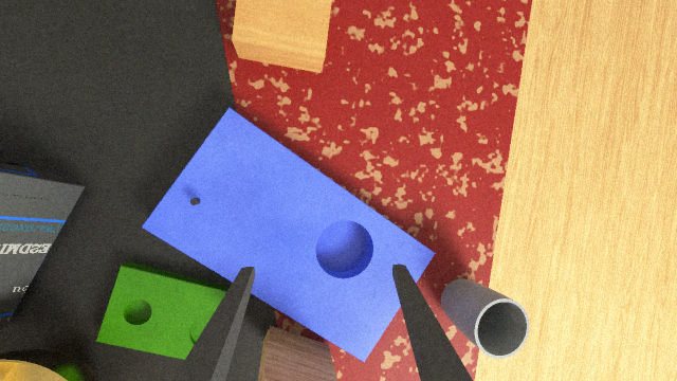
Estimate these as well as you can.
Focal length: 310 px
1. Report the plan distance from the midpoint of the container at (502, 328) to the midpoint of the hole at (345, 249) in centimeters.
10.8 cm.
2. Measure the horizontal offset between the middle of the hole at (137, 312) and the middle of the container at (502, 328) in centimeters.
22.9 cm.
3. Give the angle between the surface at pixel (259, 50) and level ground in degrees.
89 deg.
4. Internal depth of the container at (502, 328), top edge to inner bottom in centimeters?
4.3 cm.
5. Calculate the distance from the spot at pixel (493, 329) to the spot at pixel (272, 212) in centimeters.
17.8 cm.
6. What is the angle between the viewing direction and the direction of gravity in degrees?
10 deg.
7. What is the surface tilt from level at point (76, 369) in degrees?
71 deg.
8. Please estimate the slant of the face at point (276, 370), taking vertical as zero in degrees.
0 deg.
